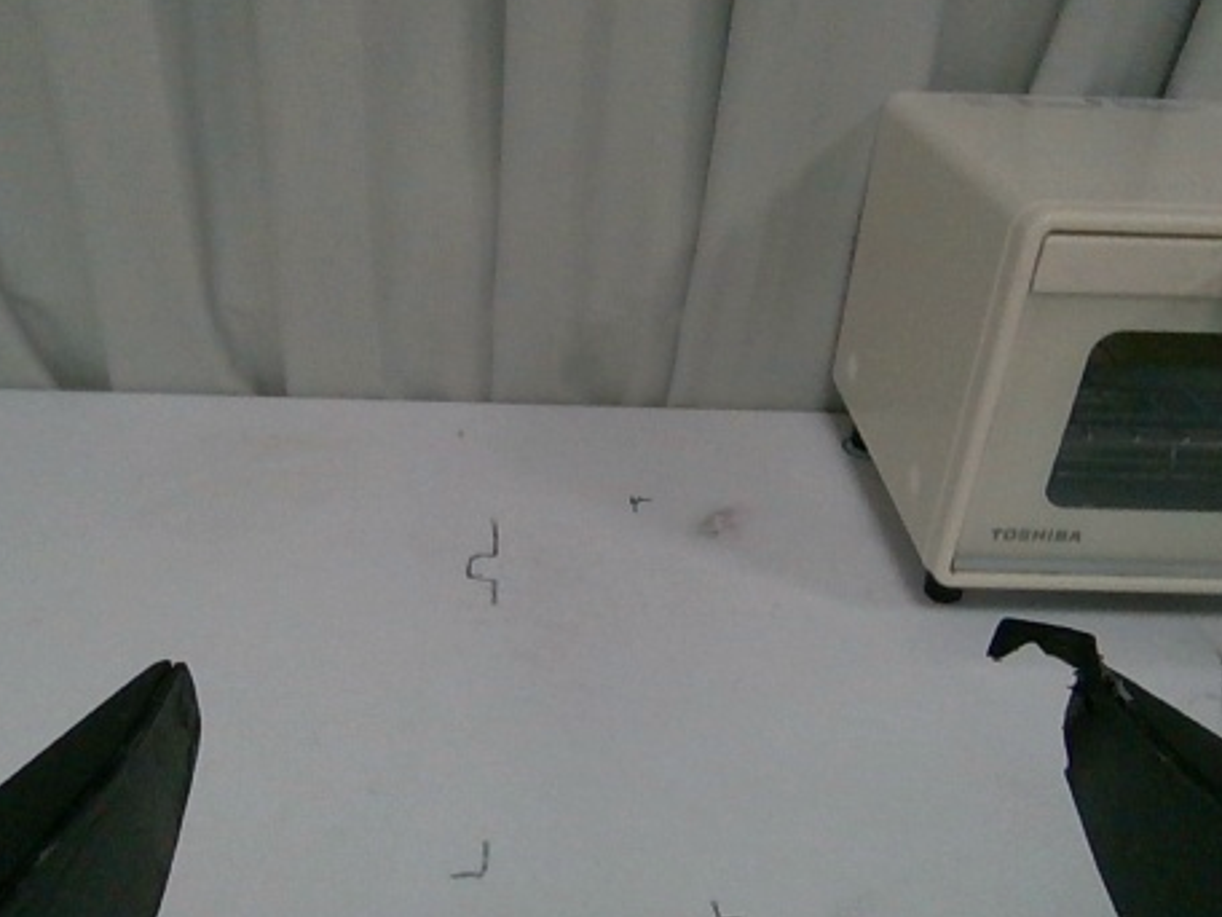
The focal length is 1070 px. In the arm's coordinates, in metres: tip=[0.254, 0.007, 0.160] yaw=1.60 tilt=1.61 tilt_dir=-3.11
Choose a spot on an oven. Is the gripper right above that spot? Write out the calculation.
Oven: at (1118, 360)
Spot straight below the gripper: below the image
Error right in the image ~ 0.238 m
Error up in the image ~ 0.315 m
Image right, in the arm's axes = (cos(yaw), sin(yaw)) = (cos(1.60), sin(1.60)) = (-0.029, 1.000)
Image up, in the arm's axes = (-sin(yaw), cos(yaw)) = (-1.000, -0.029)
Move = error right * image right + error up * image up = 0.238 * (-0.029, 1.000) + 0.315 * (-1.000, -0.029) = (-0.322, 0.229) m
Target = tip + move = (0.254, 0.007) + (-0.322, 0.229) = (-0.068, 0.236) m
Length of the move = sqrt((-0.322)**2 + 0.229**2) = 0.395 m
Lined up (within 0.02 m)? 0.395 >= 0.02, so no
